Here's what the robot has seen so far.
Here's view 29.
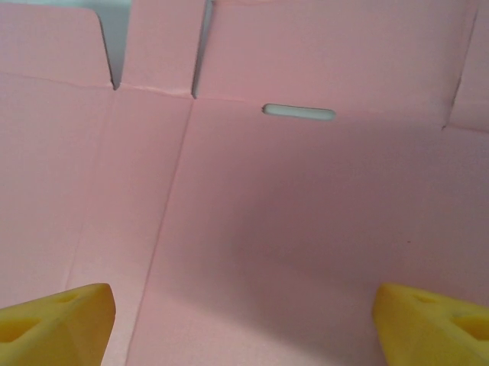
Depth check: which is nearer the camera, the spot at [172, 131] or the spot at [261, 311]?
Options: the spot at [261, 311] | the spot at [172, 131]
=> the spot at [261, 311]
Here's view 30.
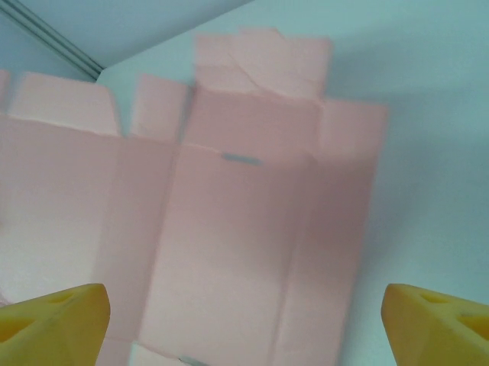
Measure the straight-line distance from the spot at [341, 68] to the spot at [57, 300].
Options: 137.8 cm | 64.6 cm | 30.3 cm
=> 30.3 cm
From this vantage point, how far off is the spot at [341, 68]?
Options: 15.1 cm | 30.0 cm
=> 30.0 cm
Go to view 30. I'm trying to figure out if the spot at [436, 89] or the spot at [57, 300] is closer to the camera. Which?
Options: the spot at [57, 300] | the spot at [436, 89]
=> the spot at [57, 300]
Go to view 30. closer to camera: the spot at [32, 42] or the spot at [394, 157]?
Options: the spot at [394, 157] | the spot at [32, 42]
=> the spot at [394, 157]
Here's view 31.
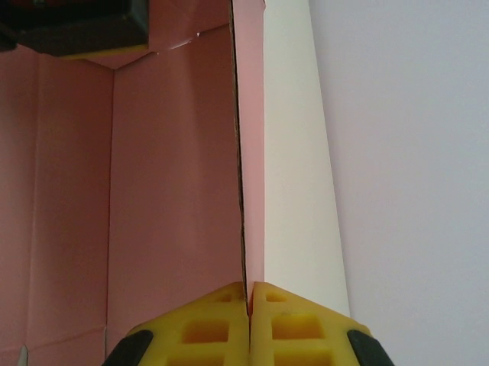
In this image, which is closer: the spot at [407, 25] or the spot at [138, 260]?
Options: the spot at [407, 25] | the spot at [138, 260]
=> the spot at [138, 260]
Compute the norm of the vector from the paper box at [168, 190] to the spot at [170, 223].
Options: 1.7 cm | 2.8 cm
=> 1.7 cm
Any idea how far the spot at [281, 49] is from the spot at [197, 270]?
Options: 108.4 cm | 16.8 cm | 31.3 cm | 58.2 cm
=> 31.3 cm
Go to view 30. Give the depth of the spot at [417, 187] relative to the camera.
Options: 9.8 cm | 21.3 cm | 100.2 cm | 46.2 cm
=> 21.3 cm
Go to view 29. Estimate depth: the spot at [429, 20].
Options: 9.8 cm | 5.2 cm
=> 9.8 cm
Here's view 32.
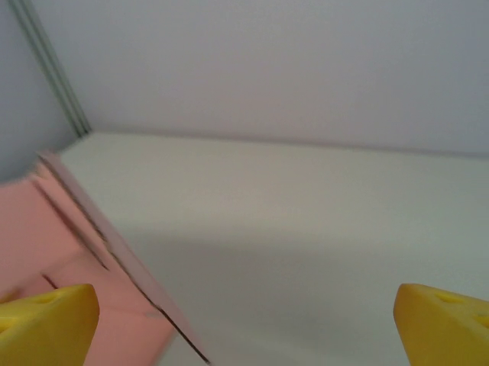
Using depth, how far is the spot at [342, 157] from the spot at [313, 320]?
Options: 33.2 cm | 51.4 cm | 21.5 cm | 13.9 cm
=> 33.2 cm
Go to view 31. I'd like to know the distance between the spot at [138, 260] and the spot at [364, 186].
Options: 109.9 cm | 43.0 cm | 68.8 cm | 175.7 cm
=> 43.0 cm
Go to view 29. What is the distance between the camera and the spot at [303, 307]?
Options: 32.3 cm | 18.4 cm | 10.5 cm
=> 10.5 cm
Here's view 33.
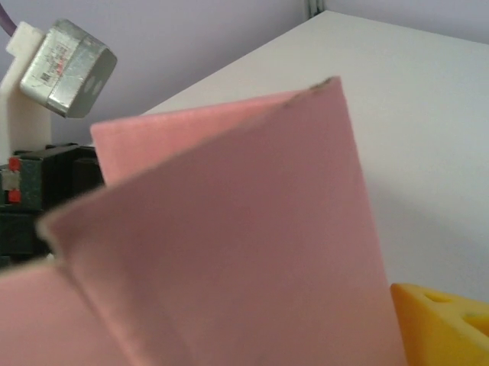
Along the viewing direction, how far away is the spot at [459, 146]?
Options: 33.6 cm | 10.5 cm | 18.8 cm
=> 33.6 cm
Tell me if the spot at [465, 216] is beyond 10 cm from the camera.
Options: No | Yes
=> Yes
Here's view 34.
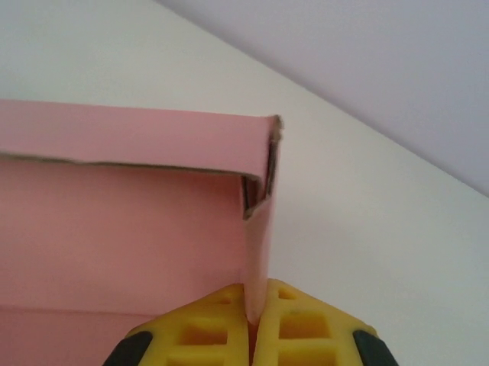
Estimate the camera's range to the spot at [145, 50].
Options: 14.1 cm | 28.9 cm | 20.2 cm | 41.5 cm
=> 41.5 cm
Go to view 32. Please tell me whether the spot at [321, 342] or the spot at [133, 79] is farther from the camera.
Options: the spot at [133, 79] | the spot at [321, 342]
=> the spot at [133, 79]
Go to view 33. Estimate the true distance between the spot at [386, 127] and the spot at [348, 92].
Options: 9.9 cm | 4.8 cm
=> 9.9 cm
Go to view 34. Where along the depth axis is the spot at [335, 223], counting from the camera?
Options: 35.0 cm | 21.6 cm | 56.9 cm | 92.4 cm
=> 35.0 cm
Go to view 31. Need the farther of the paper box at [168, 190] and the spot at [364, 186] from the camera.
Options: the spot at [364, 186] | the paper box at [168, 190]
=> the spot at [364, 186]
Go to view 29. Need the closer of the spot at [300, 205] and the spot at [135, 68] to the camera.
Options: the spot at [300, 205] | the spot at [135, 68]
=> the spot at [300, 205]
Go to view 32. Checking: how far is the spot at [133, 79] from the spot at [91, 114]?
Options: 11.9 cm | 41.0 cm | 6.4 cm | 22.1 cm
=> 22.1 cm
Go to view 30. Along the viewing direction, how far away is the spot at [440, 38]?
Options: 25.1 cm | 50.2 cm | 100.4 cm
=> 25.1 cm
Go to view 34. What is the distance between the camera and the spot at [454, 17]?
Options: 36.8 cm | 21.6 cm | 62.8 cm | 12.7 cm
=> 36.8 cm
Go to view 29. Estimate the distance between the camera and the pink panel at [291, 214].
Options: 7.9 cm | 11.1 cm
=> 11.1 cm
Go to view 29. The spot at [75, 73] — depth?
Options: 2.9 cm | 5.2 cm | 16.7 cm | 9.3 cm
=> 16.7 cm
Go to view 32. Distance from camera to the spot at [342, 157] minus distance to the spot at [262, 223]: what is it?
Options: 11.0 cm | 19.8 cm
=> 11.0 cm
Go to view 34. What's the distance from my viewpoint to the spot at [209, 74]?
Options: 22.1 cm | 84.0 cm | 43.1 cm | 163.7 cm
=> 43.1 cm
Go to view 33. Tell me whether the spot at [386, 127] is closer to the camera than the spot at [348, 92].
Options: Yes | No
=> Yes
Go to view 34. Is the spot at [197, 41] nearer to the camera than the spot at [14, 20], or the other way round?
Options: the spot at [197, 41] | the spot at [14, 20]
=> the spot at [14, 20]
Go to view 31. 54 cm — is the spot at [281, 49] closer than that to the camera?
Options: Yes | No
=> Yes
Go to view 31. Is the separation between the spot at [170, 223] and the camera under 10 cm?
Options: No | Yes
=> No
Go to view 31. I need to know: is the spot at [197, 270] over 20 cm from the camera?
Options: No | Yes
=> No
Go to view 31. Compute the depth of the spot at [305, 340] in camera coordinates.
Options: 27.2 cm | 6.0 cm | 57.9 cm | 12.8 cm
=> 6.0 cm
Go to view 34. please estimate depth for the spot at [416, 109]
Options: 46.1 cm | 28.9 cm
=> 46.1 cm
